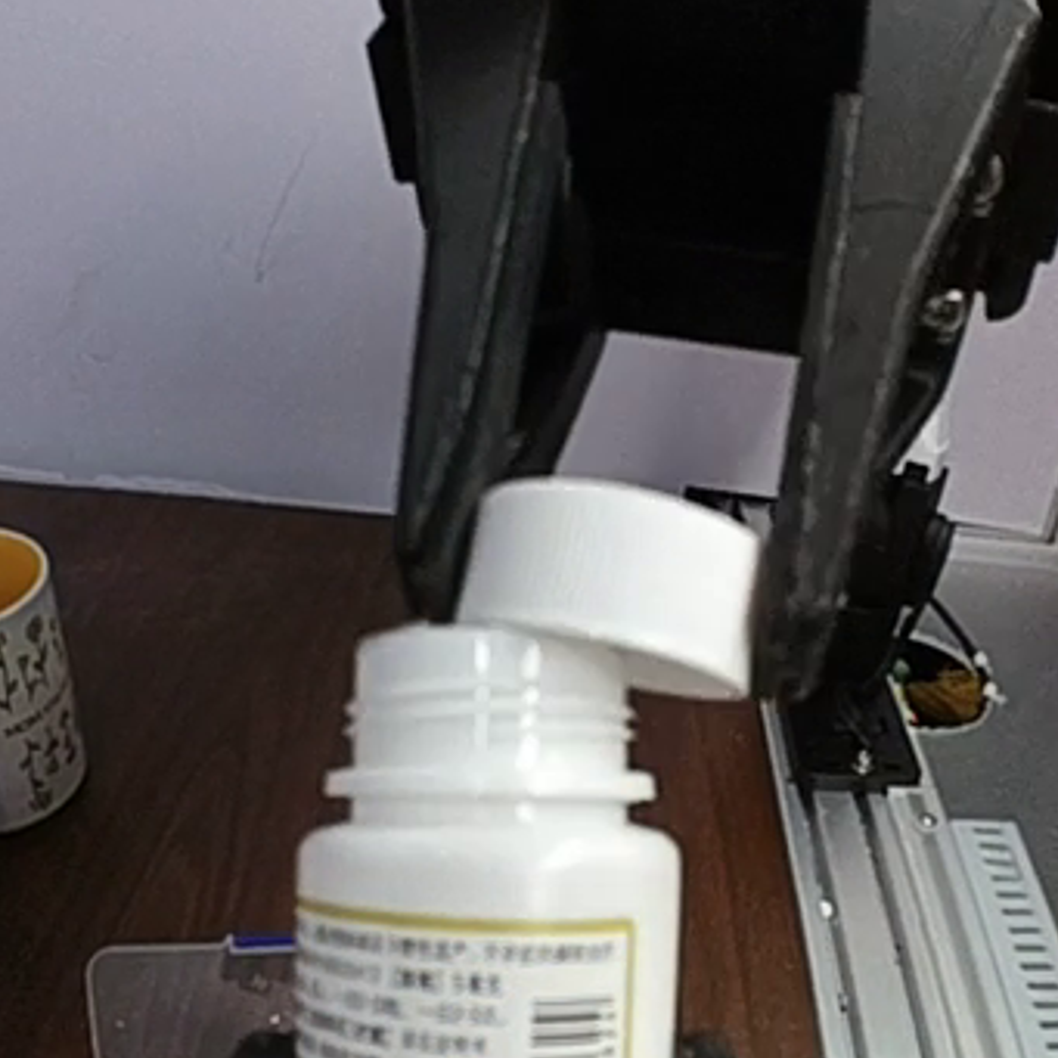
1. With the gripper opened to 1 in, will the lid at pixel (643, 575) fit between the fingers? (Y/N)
Y
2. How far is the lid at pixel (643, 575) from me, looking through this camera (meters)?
0.080 m, roughly.
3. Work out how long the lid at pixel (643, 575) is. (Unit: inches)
That's around 0.9 in.
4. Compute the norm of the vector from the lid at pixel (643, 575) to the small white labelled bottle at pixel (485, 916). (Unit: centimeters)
Roughly 2.8 cm.
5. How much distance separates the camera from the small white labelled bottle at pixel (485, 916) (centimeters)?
7.3 cm from the camera.
